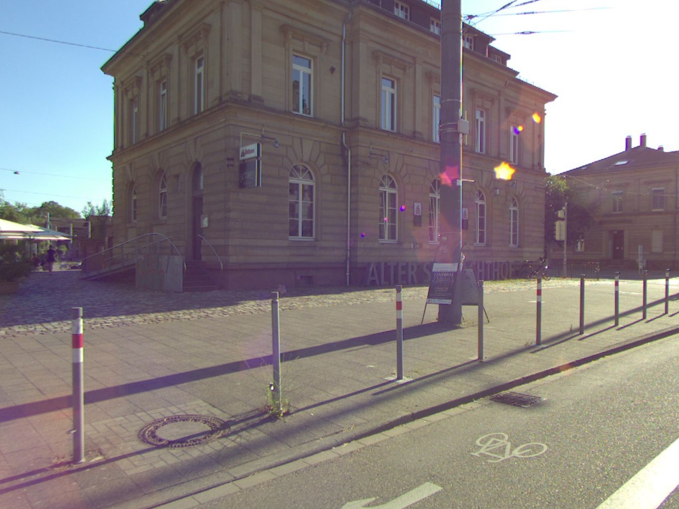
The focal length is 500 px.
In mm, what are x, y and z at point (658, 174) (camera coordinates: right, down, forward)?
(30698, -7391, 50107)

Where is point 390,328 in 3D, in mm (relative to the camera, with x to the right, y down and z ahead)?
(957, 1348, 9626)

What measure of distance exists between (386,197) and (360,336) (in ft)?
43.4

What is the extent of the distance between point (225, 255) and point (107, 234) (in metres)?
13.8

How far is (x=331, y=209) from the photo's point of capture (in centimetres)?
1890

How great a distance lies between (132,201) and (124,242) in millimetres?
1903

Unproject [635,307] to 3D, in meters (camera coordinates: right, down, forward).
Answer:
(7.88, 1.38, 13.82)

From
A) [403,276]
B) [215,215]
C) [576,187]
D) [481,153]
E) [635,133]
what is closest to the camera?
[215,215]

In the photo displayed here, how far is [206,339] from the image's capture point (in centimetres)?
819

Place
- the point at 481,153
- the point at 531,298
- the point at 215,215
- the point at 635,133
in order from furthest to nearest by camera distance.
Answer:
the point at 635,133, the point at 481,153, the point at 215,215, the point at 531,298

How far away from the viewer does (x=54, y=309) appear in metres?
11.3

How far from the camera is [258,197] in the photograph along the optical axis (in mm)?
16784

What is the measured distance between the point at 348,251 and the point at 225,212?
532 centimetres

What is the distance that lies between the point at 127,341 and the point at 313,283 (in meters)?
10.7

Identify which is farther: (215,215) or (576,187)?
(576,187)

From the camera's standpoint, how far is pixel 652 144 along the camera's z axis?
55005mm

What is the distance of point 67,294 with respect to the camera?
609 inches

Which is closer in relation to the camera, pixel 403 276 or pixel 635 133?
pixel 403 276

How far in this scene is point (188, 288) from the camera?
597 inches

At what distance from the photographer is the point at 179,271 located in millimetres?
15034

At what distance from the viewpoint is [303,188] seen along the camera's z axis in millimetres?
22449

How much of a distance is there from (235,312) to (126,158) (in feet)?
50.9

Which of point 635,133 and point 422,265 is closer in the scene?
point 422,265
